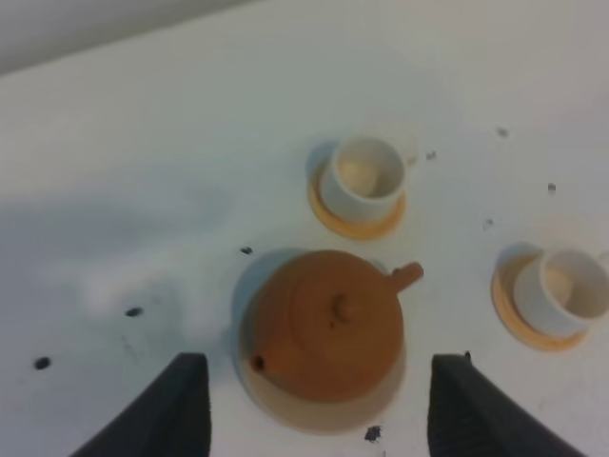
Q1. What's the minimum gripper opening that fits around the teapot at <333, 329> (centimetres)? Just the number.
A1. 8.2

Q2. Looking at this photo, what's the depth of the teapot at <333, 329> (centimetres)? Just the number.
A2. 30.2

